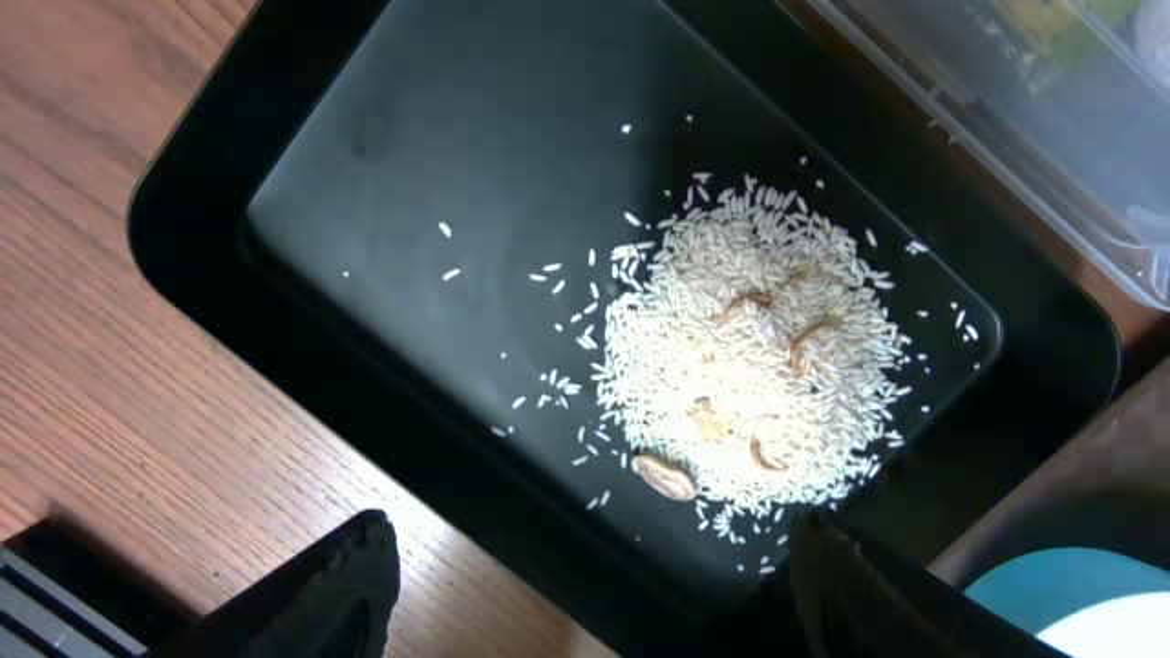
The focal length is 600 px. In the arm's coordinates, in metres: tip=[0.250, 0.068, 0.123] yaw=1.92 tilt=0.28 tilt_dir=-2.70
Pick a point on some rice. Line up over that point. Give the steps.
Rice: pixel (754, 340)
Going straight down, the gripper lands at: (596, 358)
Gap right in the picture ≈ 0.057 m
Gap up in the picture ≈ 0.010 m
Picture right, in the arm's axes = (cos(yaw), sin(yaw)) = (cos(1.92), sin(1.92)) = (-0.342, 0.940)
Picture up, in the arm's axes = (-sin(yaw), cos(yaw)) = (-0.940, -0.342)
Move = gap right · picture right + gap up · picture up = 0.057 · (-0.342, 0.940) + 0.010 · (-0.940, -0.342) = (-0.029, 0.050) m
Target = tip + move = (0.250, 0.068) + (-0.029, 0.050) = (0.221, 0.118) m
Length of the move = √((-0.029)² + 0.050²) = 0.058 m
Lined up already (within 0.02 m)? 0.058 ≥ 0.02, so no
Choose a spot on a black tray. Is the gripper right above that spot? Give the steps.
Black tray: pixel (461, 134)
Going straight down, the gripper lands at: (596, 358)
Gap right in the picture ≈ -0.048 m
Gap up in the picture ≈ 0.080 m
Picture right, in the arm's axes = (cos(yaw), sin(yaw)) = (cos(1.92), sin(1.92)) = (-0.342, 0.940)
Picture up, in the arm's axes = (-sin(yaw), cos(yaw)) = (-0.940, -0.342)
Move = gap right · picture right + gap up · picture up = -0.048 · (-0.342, 0.940) + 0.080 · (-0.940, -0.342) = (-0.059, -0.072) m
Target = tip + move = (0.250, 0.068) + (-0.059, -0.072) = (0.191, -0.004) m
Length of the move = √((-0.059)² + (-0.072)²) = 0.093 m
Lined up (within 0.02 m)? 0.093 ≥ 0.02, so no
